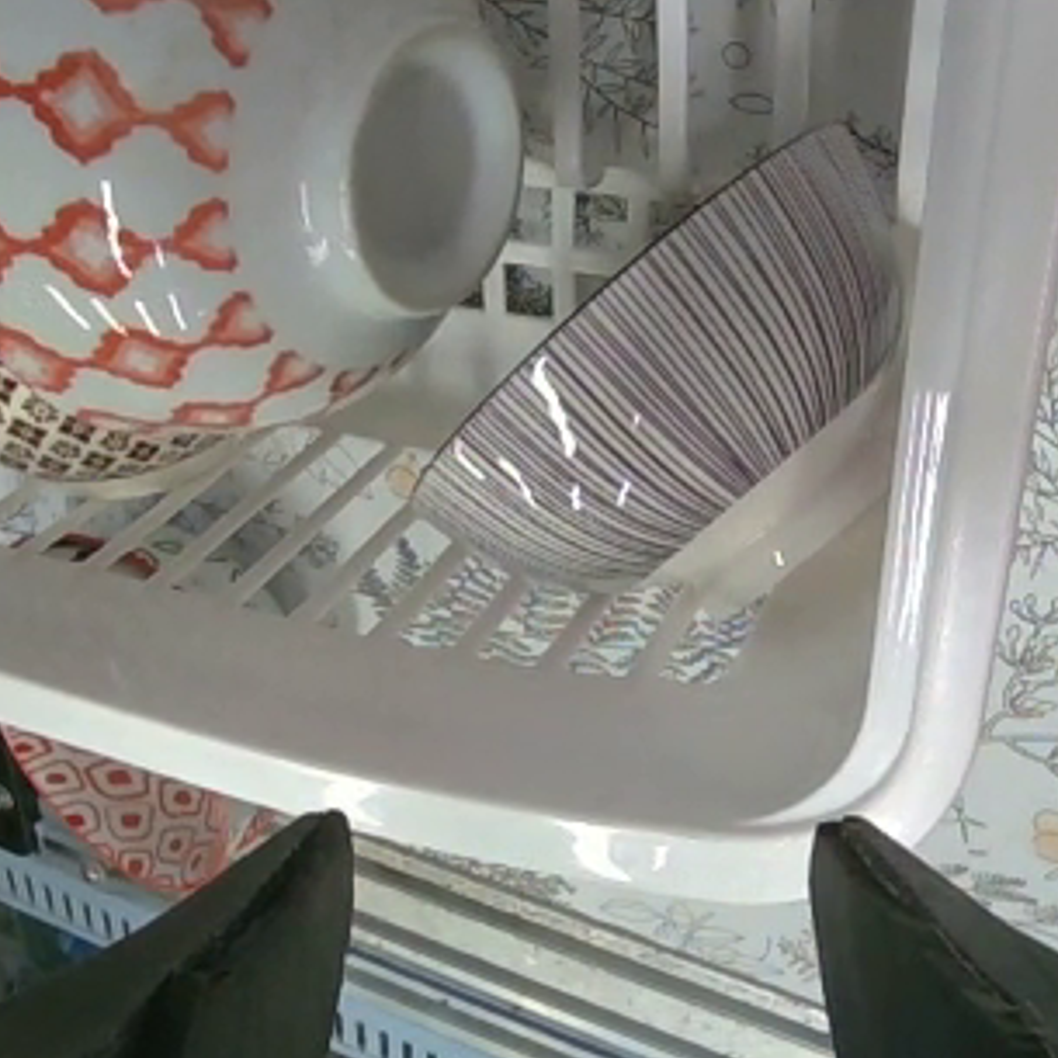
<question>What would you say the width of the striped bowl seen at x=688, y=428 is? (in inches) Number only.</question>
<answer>3.4</answer>
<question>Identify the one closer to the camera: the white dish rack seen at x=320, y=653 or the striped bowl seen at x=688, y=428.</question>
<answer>striped bowl</answer>
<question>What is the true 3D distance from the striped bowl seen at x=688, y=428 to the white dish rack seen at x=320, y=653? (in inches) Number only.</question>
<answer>4.1</answer>
